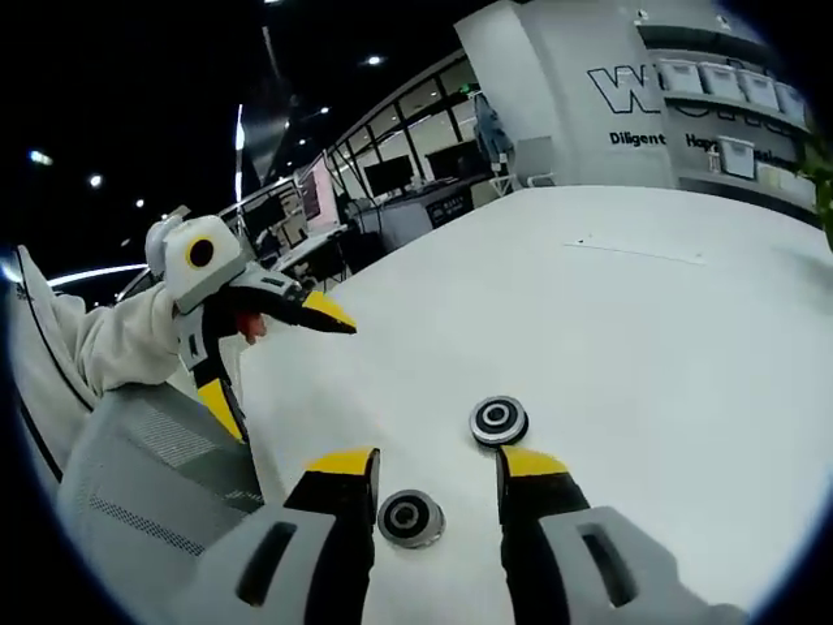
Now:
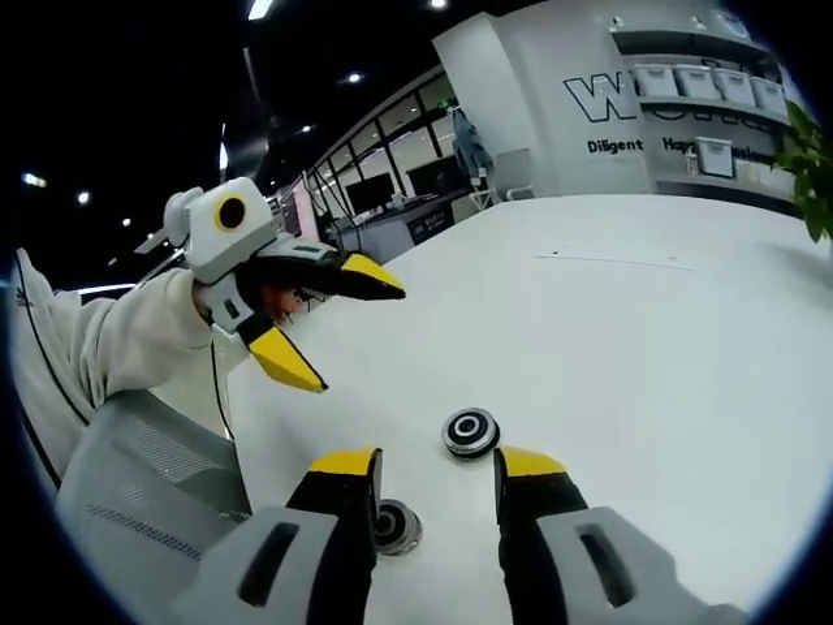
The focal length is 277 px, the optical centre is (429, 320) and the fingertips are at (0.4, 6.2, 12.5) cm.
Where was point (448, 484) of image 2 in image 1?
[474, 474]
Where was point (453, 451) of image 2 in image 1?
[480, 440]
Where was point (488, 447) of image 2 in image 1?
[516, 437]
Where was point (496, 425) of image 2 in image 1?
[525, 414]
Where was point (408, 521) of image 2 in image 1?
[431, 513]
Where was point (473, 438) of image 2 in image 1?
[502, 427]
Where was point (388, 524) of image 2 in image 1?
[410, 515]
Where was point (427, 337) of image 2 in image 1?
[449, 322]
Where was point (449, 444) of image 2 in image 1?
[477, 433]
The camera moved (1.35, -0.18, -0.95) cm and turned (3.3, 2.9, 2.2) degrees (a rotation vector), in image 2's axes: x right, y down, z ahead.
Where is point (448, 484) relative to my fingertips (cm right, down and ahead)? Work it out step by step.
In image 1: (474, 474)
Lens distortion: too large to triangulate
Depth by eye ≈ 17.8 cm
Right of the camera ≈ 1.4 cm
Down from the camera ≈ 12.1 cm
From the fingertips = (right, down, depth) - fingertips = (1.4, 12.1, 17.8) - (0.4, 6.2, 12.5) = (1.0, 5.9, 5.3) cm
Would closing now pinch that exact spot? no
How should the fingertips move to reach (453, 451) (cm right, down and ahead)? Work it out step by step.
In image 1: (480, 440)
Lens distortion: too large to triangulate
Depth by eye ≈ 18.7 cm
Right of the camera ≈ 1.8 cm
Down from the camera ≈ 9.7 cm
From the fingertips = (right, down, depth) - fingertips = (1.8, 9.7, 18.7) - (0.4, 6.2, 12.5) = (1.4, 3.5, 6.2) cm
Would closing now pinch that exact spot? no
